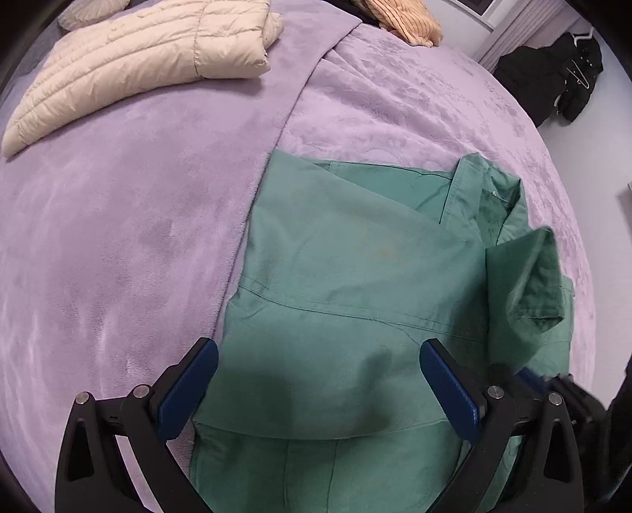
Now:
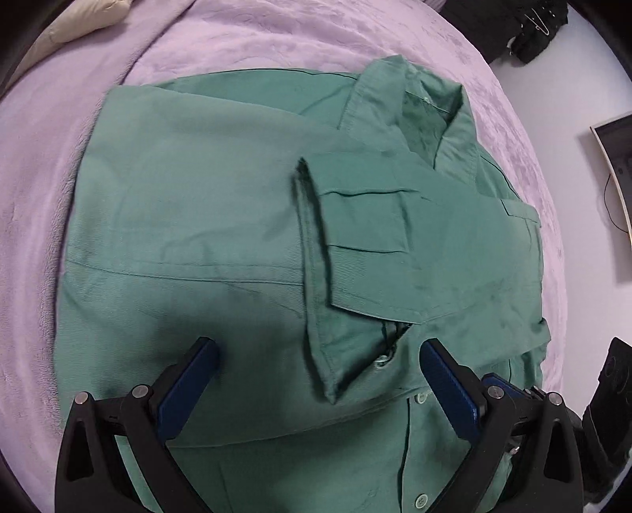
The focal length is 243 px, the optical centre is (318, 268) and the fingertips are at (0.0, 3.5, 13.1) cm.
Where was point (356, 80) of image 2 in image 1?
[450, 181]
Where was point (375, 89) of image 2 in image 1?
[463, 190]
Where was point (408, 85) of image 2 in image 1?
[483, 183]
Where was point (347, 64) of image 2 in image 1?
[441, 162]
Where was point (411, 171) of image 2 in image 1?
[482, 257]
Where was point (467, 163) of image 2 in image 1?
[519, 247]
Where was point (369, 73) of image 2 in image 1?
[458, 175]
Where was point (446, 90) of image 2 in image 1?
[508, 184]
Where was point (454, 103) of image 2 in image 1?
[513, 194]
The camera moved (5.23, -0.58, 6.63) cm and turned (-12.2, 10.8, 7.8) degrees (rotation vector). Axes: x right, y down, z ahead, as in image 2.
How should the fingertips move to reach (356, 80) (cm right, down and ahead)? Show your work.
Match in image 1: (450, 181)
Lens distortion: too large to triangulate
Depth ≈ 14.9 cm
Right of the camera ≈ 3.0 cm
Down from the camera ≈ -15.0 cm
Offset = (right, down, depth) − fingertips = (3.0, -15.0, 14.9) − (0.0, 3.5, 13.1) = (3.0, -18.5, 1.8) cm
Between the fingers? no
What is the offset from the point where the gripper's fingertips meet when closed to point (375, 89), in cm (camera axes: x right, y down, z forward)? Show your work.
Match in image 1: (463, 190)
Lens distortion: too large to triangulate
Depth ≈ 14.9 cm
Right of the camera ≈ 4.4 cm
Down from the camera ≈ -14.1 cm
Offset = (right, down, depth) − fingertips = (4.4, -14.1, 14.9) − (0.0, 3.5, 13.1) = (4.4, -17.6, 1.8) cm
Between the fingers? no
